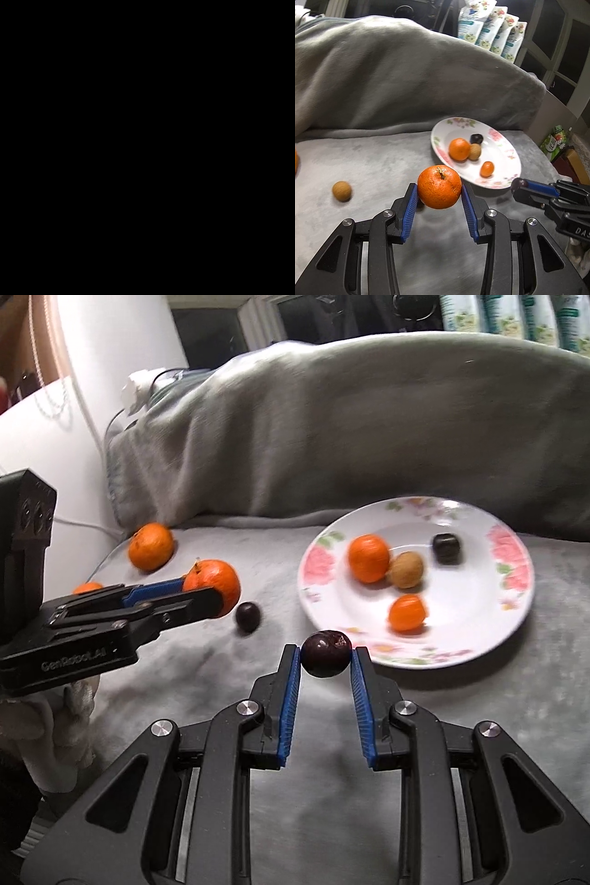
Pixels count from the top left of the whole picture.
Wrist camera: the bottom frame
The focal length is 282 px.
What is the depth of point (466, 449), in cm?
20.6
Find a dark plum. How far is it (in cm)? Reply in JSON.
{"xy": [326, 653], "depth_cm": 11.4}
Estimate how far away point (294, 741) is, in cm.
15.1
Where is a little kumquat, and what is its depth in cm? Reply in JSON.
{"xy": [407, 613], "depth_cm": 17.7}
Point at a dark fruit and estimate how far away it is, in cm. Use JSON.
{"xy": [447, 548], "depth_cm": 21.2}
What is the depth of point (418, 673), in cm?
16.5
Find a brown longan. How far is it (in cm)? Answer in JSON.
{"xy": [406, 569], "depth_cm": 20.1}
